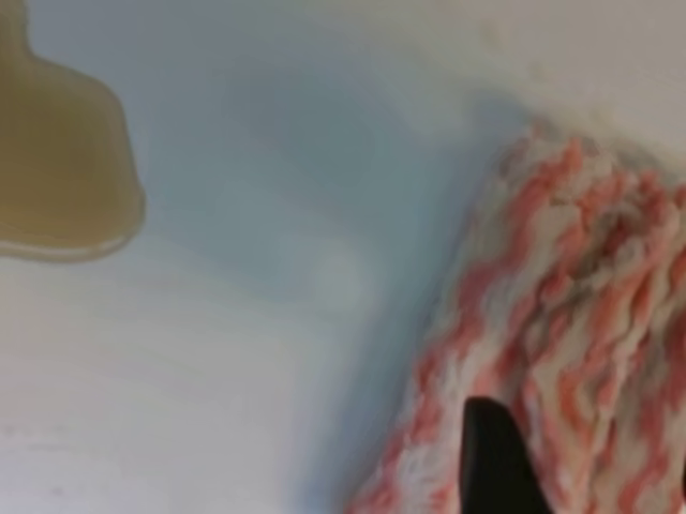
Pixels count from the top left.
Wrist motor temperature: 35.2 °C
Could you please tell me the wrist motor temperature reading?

The wrist motor temperature is 35.2 °C.

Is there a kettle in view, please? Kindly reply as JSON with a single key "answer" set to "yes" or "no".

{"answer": "no"}

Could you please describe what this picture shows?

A crumpled red-and-white cloth lies on a pale surface, with a translucent yellowish-brown object at the upper left and a dark gripper finger at the bottom edge.

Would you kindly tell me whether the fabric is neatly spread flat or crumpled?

The fabric is crumpled.

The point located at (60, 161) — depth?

15.7 cm or so.

